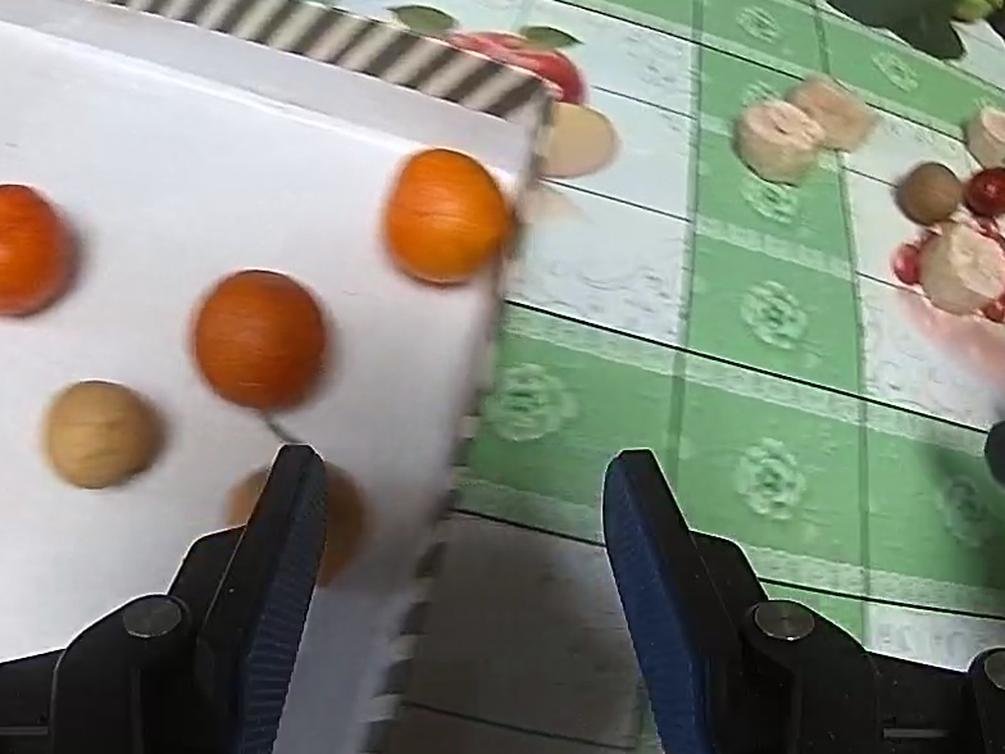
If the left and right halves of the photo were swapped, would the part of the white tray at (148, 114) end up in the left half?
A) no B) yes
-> A
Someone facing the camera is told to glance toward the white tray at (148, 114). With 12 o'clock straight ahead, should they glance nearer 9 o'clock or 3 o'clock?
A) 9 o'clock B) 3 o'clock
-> B
